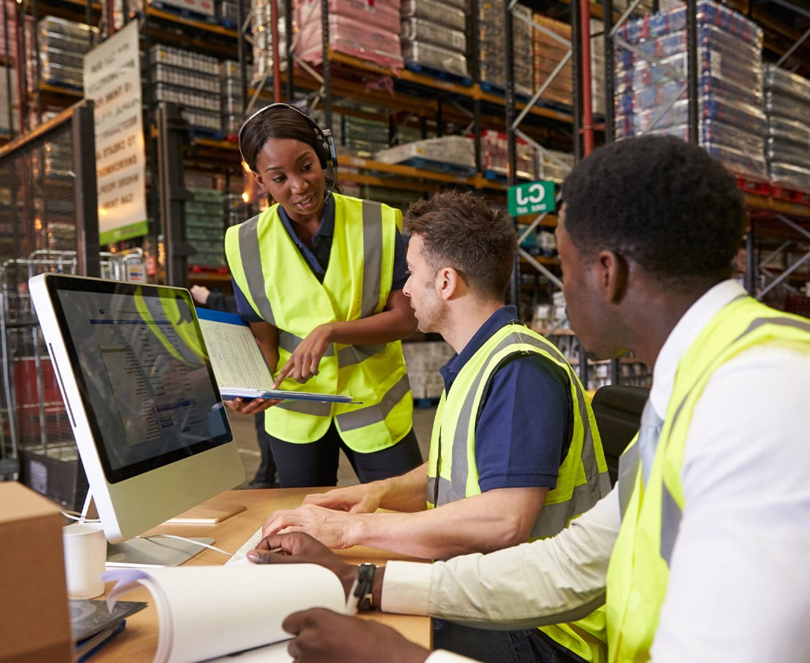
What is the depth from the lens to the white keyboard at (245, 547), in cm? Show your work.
Edge pixels: (261, 528), (225, 565)
Actual span parallel to the image plane: about 9.9 cm
Span in the image = sqrt((261 - 225)^2 + (565 - 528)^2) = 52 px
Focal length: about 710 px
Depth = focal length * actual span / span in the image = 710 * 9.9 / 52 = 135.2 cm
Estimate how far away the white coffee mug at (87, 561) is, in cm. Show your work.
Edge pixels: (84, 522), (84, 599)
Actual span parallel to the image plane: about 12.2 cm
Span in the image = 599 - 522 = 77 px
Depth = focal length * actual span / span in the image = 710 * 12.2 / 77 = 112.5 cm
